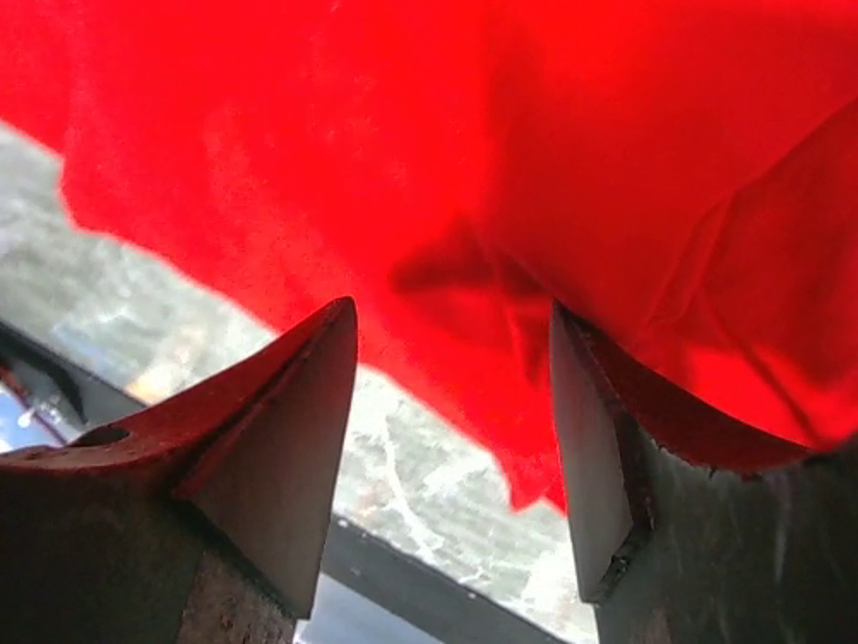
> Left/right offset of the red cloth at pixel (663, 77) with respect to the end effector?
Probably 35 mm to the right.
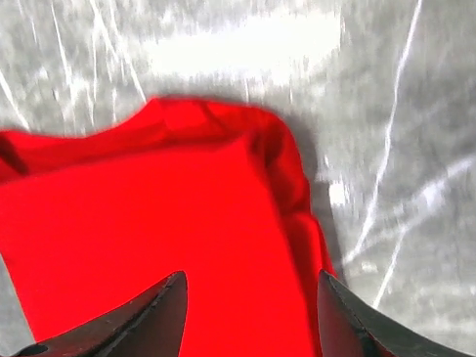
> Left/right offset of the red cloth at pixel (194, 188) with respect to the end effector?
Probably 32 mm to the left.
